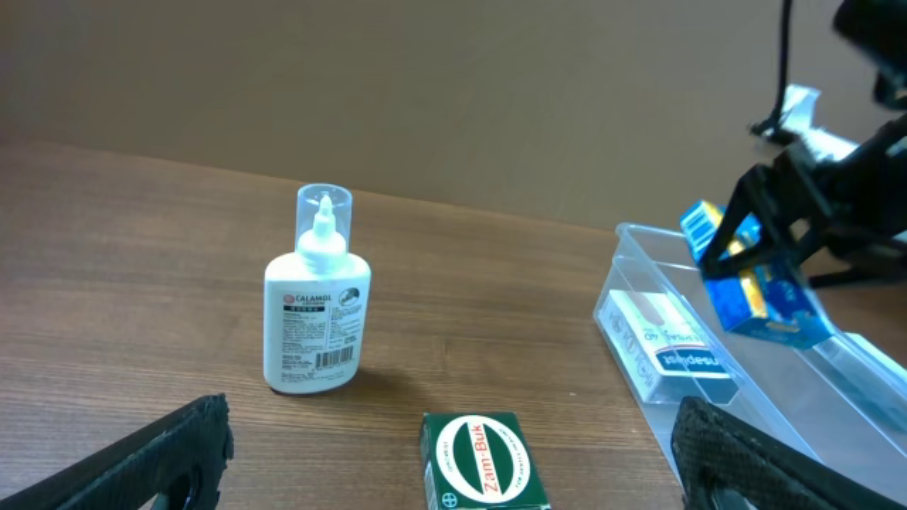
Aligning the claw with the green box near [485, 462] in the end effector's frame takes 0.7 inches right and 5.9 inches down.
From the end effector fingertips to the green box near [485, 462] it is 7.4 inches.
